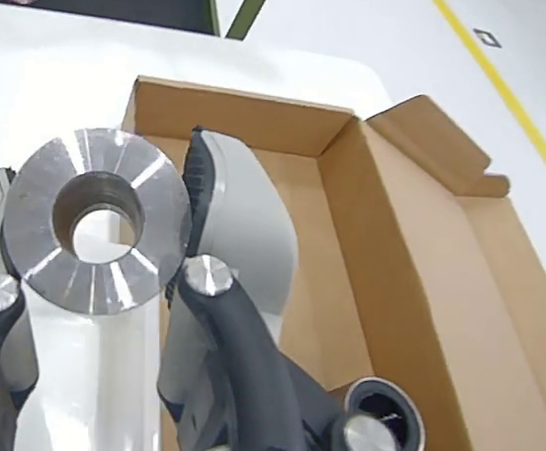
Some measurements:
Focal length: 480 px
pixel (114,373) z distance from camera - 30.7 cm
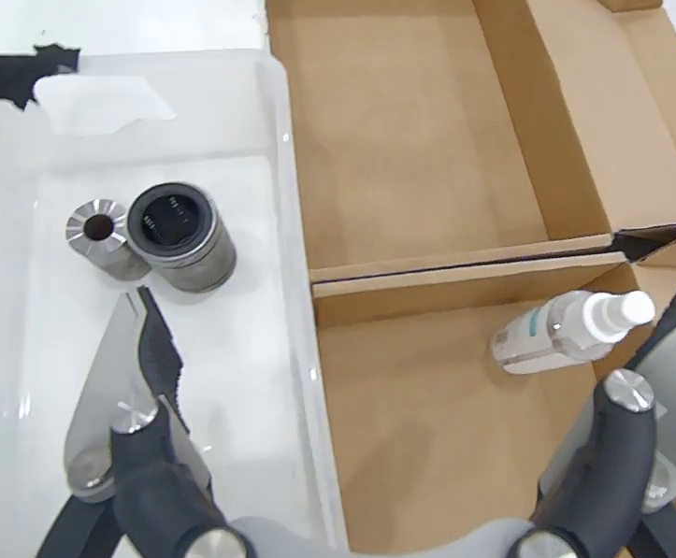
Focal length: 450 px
pixel (516,182) z distance from camera - 36.5 cm
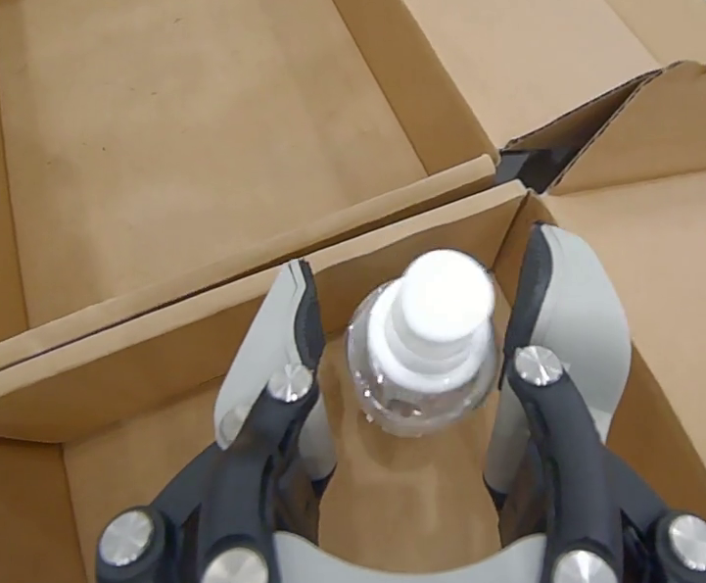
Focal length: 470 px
pixel (155,543) z distance from camera - 7.5 cm
